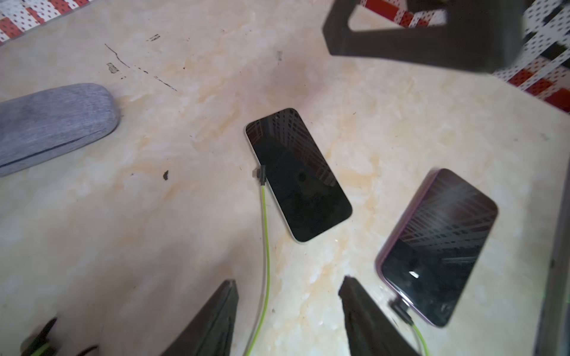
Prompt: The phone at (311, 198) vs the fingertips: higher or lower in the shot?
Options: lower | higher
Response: higher

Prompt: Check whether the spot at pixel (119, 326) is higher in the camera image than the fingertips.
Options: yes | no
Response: no

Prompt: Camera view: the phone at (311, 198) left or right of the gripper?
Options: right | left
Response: right

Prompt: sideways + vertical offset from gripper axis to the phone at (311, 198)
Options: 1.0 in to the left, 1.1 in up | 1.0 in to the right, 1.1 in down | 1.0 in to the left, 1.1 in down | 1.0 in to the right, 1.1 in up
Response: 1.0 in to the right, 1.1 in down

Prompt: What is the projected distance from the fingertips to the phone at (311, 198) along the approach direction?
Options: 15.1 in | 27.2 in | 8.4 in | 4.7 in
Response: 4.7 in

